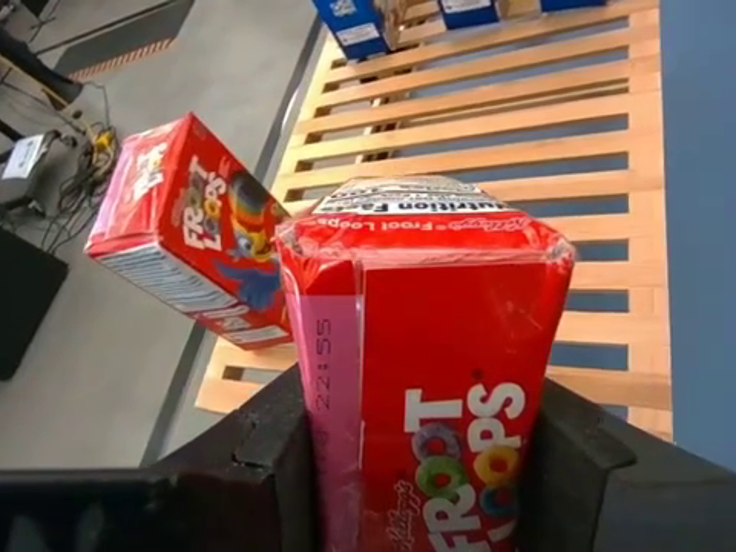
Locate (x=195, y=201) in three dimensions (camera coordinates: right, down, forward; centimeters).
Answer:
(-7.8, -3.4, 22.4)

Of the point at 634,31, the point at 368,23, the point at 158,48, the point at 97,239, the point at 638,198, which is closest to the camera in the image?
the point at 97,239

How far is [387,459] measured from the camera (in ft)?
0.242

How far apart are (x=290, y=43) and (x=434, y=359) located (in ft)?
8.736

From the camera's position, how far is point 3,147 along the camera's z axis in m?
3.283

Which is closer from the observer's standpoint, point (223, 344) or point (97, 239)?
point (97, 239)

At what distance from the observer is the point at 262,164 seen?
2.070 metres

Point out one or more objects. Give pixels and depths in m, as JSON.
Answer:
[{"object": "red cereal box", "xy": [433, 385], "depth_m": 0.071}]

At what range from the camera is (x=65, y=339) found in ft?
7.045

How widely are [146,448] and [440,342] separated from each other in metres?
1.863

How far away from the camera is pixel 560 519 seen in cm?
6.8

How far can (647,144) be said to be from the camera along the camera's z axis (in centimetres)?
25.5

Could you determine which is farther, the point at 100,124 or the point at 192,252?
the point at 100,124

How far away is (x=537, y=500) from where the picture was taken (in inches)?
2.95

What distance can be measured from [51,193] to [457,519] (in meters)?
3.291

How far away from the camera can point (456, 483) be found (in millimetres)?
76

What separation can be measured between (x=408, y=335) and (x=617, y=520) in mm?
32

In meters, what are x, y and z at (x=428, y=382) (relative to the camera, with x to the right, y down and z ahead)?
(0.009, 0.015, 0.070)
